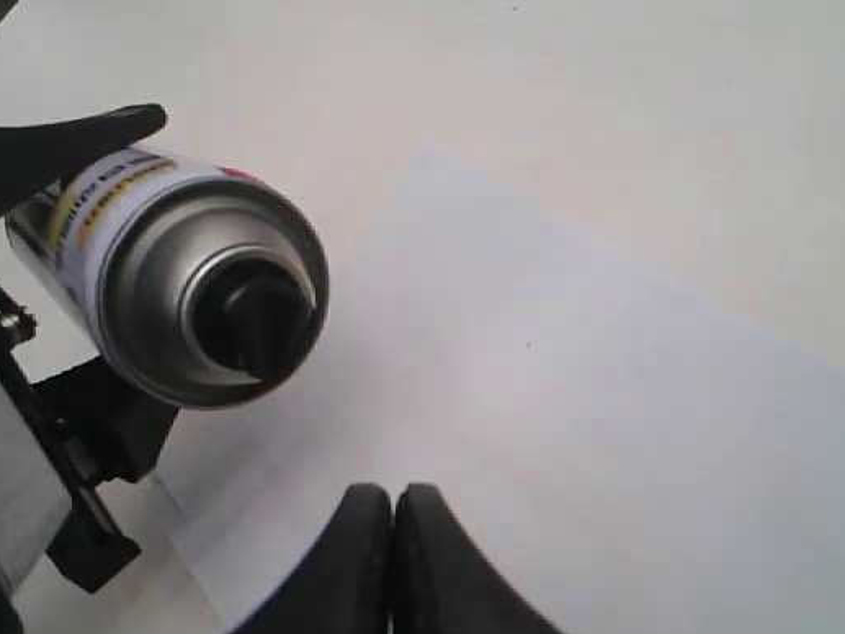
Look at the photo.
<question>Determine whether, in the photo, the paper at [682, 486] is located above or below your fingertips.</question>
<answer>above</answer>
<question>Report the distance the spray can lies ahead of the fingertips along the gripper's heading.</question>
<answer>9.5 centimetres</answer>
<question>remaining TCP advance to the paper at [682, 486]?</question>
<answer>15.3 centimetres</answer>
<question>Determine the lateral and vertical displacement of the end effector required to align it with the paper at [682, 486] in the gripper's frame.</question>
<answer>right by 10.8 centimetres / down by 7.0 centimetres</answer>
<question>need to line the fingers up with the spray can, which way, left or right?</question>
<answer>left</answer>
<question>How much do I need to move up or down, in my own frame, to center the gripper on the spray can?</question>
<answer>up by 2.5 centimetres</answer>
